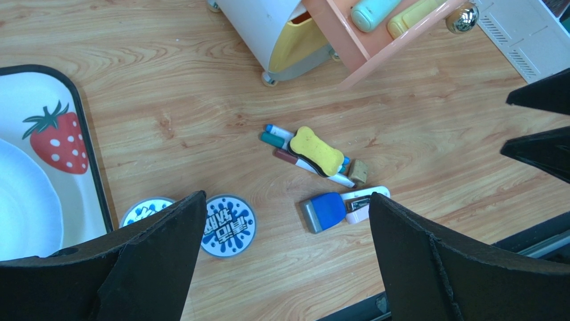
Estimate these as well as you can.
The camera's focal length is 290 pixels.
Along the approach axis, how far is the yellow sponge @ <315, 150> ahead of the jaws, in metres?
0.168 m.
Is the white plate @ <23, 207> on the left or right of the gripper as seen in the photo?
Left.
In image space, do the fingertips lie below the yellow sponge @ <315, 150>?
Yep.
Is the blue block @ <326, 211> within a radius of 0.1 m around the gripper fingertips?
Nope.
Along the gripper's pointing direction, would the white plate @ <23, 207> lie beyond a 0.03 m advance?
Yep.
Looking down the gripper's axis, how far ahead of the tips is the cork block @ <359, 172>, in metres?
0.161 m.
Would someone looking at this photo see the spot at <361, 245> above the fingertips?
Nope.
